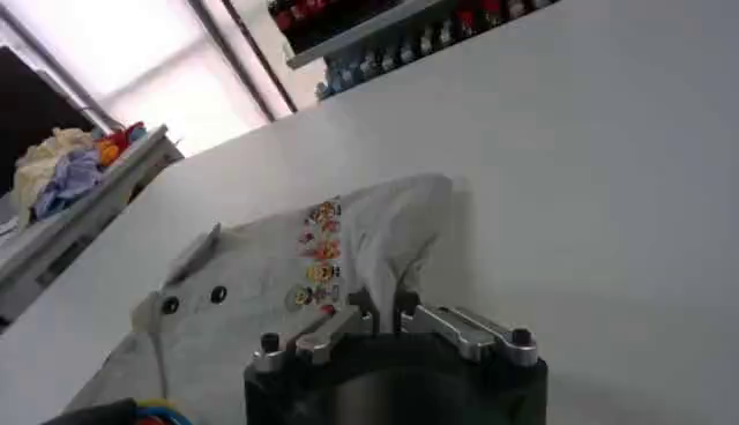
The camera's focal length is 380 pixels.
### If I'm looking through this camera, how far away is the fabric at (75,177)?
1045 millimetres

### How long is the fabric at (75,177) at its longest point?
207 millimetres

